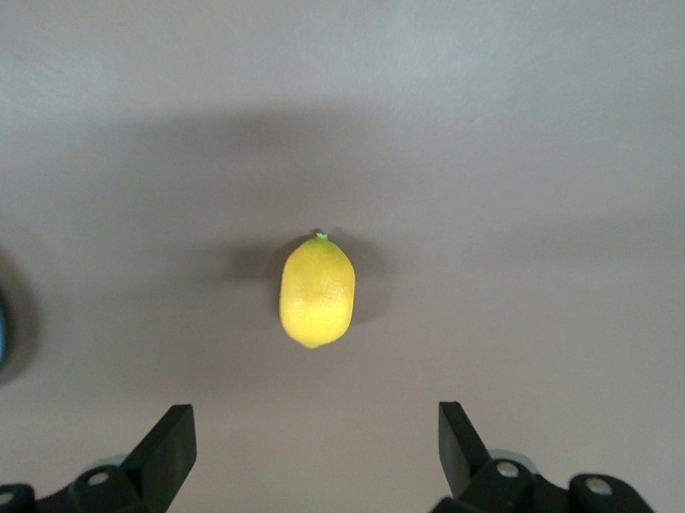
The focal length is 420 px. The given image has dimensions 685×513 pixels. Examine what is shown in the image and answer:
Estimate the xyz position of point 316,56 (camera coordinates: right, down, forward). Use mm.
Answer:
(-21, -149, 302)

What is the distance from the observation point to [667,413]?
16.54 inches

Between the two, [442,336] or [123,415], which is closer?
[442,336]

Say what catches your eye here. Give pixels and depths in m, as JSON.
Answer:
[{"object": "lemon", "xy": [317, 293], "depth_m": 0.313}]

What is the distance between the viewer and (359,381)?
16.15 inches

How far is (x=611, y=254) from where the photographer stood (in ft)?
1.171

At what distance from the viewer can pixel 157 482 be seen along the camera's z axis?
0.389 ft

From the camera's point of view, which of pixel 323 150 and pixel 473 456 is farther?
pixel 323 150

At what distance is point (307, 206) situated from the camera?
345 mm

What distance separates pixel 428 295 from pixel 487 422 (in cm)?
16.4

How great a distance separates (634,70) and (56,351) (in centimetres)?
55.6

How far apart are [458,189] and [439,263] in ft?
0.217

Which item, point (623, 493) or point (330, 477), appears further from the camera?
point (330, 477)

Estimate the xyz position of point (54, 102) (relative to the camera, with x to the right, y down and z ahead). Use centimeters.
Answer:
(-22.5, -12.1, 31.6)

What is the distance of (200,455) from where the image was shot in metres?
0.450

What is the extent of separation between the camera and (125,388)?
1.370 ft

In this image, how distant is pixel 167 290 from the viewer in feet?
1.232

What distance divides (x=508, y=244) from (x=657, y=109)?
0.147 meters
